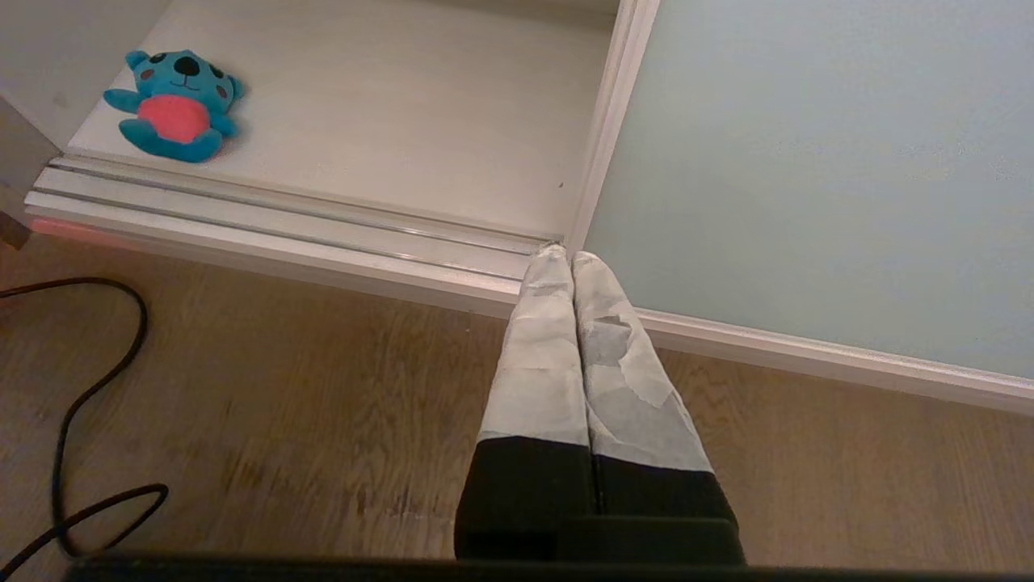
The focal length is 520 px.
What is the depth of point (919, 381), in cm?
74.4
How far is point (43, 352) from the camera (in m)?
0.700
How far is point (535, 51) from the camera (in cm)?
88.3
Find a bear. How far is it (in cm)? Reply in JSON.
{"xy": [173, 110], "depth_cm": 69.5}
